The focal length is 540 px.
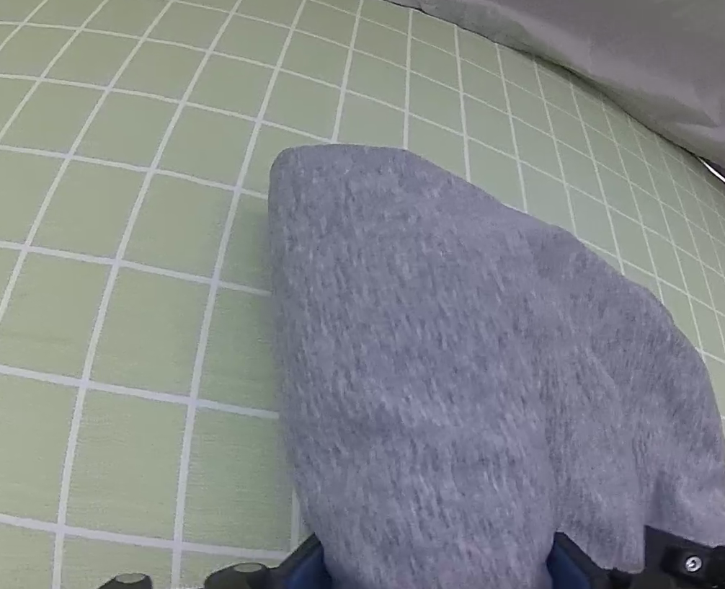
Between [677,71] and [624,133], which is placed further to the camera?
[624,133]

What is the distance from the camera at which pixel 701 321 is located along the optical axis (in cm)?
38.5

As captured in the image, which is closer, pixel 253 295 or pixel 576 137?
pixel 253 295

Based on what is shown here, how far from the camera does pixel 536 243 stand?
197 millimetres

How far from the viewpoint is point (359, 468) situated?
0.423 ft

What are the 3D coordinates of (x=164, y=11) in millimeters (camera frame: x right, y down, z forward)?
(-133, -193, 303)

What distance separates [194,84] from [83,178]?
88mm

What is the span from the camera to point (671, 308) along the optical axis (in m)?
0.370

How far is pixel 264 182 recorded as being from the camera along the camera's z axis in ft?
0.856

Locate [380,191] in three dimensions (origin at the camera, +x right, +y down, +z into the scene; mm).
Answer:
(5, -35, 180)

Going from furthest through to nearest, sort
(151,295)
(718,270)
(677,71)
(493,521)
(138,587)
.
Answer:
(718,270) > (677,71) > (151,295) > (493,521) > (138,587)

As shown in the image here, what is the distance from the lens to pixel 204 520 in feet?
0.562

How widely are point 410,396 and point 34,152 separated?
8.47 inches

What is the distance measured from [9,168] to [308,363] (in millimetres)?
187

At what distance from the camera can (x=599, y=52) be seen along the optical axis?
0.404 m

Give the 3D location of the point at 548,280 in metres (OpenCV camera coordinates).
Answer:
(0.069, -0.007, 0.193)

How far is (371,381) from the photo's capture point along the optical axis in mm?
142

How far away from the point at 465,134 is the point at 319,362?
255 millimetres

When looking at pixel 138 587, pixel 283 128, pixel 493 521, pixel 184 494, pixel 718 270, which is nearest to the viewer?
pixel 138 587

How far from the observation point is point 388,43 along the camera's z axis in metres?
0.371

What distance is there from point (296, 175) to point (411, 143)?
16.1 centimetres

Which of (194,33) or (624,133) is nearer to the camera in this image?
(194,33)

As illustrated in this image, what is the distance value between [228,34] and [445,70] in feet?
0.532
